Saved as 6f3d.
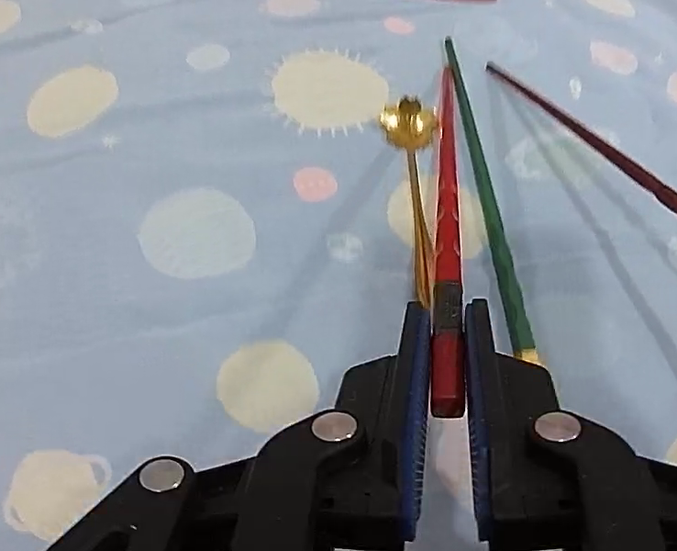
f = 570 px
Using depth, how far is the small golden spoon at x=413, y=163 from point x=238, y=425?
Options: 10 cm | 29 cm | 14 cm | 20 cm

14 cm

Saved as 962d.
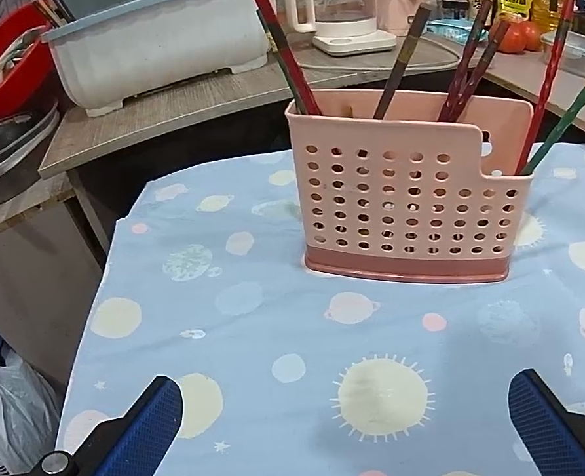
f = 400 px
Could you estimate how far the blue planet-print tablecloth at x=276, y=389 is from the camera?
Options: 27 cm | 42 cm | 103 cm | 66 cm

27 cm

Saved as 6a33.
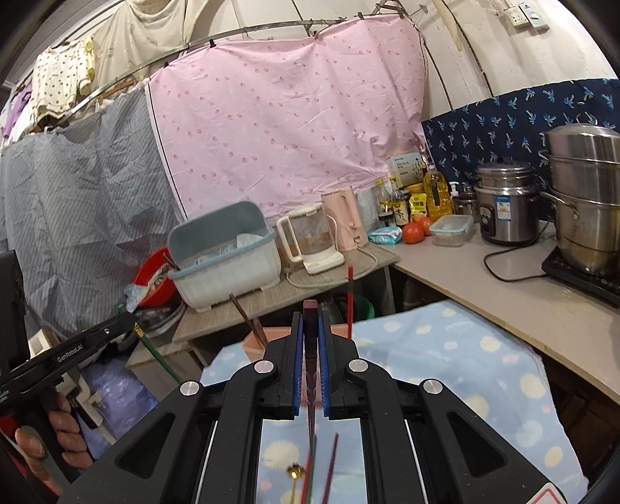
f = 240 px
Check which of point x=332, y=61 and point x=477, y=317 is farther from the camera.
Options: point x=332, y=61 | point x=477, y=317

point x=332, y=61

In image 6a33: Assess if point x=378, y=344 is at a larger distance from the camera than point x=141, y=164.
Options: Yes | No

No

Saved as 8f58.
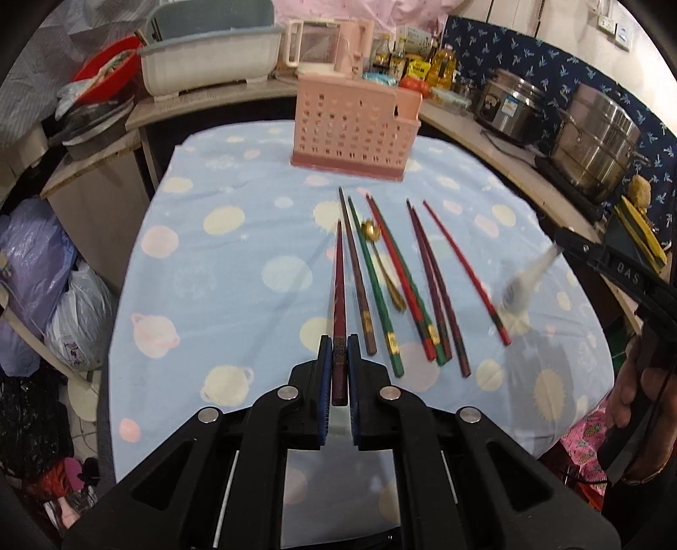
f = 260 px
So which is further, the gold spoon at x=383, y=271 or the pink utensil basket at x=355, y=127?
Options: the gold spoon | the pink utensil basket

the pink utensil basket

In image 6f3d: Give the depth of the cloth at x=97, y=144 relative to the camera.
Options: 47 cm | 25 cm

25 cm

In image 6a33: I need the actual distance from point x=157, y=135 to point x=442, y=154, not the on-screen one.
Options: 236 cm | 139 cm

139 cm

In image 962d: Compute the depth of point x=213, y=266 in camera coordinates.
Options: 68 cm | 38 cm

38 cm

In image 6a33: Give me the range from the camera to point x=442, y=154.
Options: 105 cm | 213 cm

105 cm

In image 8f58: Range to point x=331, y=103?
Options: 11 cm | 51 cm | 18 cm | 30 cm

30 cm

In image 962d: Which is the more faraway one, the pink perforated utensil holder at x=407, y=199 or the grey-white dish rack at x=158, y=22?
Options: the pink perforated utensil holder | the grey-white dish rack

the grey-white dish rack

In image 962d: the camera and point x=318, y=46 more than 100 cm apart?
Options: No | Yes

No

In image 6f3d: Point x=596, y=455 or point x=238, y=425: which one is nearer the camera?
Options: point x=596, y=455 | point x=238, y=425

point x=596, y=455

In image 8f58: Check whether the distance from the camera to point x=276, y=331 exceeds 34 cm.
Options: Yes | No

No

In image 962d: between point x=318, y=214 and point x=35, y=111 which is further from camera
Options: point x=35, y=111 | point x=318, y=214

point x=35, y=111

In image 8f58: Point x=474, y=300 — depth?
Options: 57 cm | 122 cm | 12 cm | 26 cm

26 cm

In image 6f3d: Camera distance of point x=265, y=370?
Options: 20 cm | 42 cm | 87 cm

20 cm

